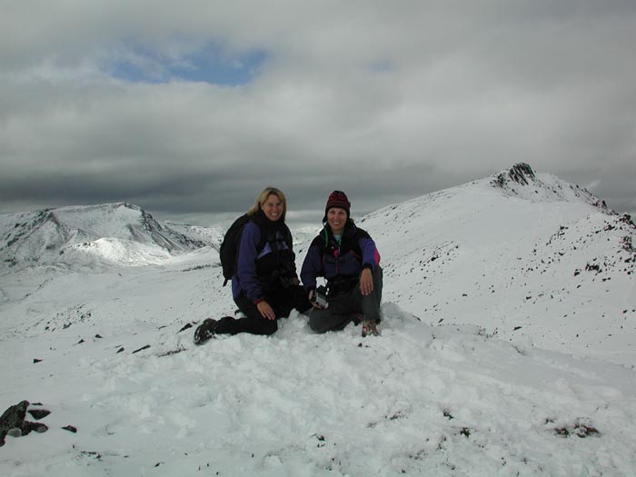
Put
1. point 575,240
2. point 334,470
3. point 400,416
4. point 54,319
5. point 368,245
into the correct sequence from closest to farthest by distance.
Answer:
point 334,470
point 400,416
point 368,245
point 575,240
point 54,319

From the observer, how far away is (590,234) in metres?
20.6

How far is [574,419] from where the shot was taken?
5273mm

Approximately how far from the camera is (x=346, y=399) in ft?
19.9

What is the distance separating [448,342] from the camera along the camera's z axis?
7.58m

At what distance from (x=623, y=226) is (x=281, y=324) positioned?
61.9 ft

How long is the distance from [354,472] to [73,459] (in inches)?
113

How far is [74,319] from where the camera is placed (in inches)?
1672

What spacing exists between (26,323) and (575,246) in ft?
194

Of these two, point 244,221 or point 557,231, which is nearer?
point 244,221

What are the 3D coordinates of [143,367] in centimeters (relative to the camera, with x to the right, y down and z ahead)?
(-300, 221, 741)

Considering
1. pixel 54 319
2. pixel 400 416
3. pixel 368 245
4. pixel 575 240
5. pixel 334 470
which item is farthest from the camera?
pixel 54 319

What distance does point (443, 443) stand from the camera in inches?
193

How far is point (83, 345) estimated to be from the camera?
46.3ft

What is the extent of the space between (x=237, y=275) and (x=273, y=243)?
3.04ft

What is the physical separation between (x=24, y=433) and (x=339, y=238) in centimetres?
558

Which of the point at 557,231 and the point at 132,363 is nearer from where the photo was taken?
the point at 132,363

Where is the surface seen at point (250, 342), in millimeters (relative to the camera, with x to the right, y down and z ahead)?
(-1225, 1891, 7824)

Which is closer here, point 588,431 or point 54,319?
point 588,431

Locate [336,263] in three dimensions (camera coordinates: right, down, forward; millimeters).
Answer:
(366, 482, 8500)

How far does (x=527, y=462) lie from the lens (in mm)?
4492

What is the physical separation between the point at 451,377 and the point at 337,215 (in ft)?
11.3

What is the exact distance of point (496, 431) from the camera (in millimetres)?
5102
